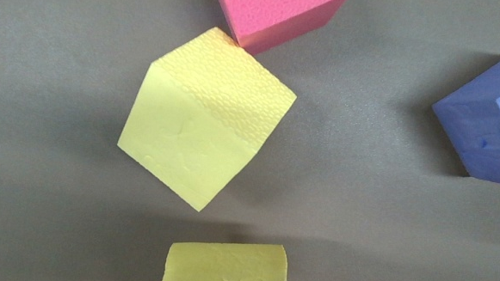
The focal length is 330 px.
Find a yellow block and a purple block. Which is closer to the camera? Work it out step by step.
Yellow block: pixel (209, 106), depth: about 14.8 cm
Purple block: pixel (479, 115), depth: about 18.1 cm
Depths: 14.8 < 18.1
Closer: yellow block
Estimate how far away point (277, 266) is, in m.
0.153
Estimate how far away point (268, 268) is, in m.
0.151
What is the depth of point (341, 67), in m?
0.221
